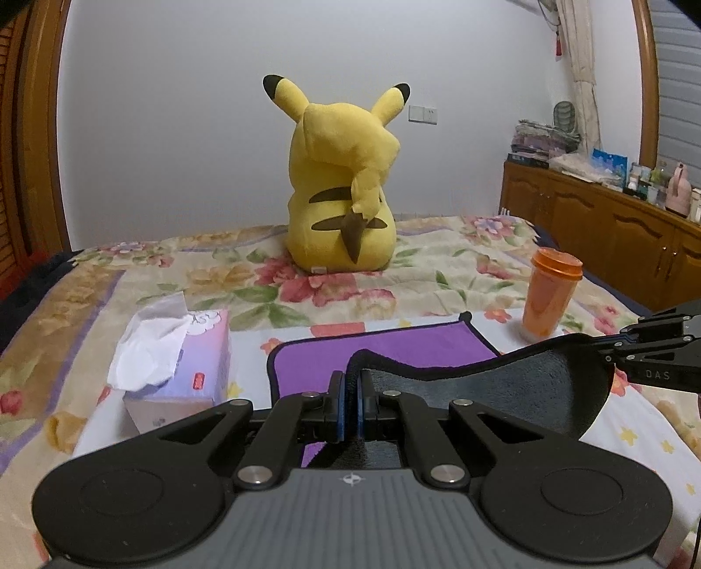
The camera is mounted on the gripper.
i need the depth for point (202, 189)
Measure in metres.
roughly 1.418 metres
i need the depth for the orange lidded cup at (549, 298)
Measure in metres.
roughly 0.407 metres
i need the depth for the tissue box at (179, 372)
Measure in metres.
roughly 0.262 metres
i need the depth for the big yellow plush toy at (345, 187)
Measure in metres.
roughly 0.615 metres
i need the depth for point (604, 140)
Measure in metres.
roughly 1.287 metres
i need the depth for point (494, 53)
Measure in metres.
roughly 1.385 metres
